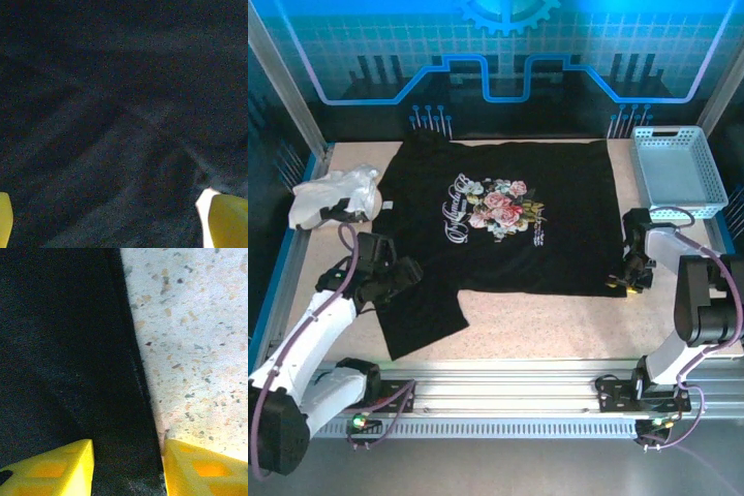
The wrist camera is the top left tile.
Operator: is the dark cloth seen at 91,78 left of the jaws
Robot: Yes.
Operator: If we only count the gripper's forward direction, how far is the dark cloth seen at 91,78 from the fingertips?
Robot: ~0.099 meters.
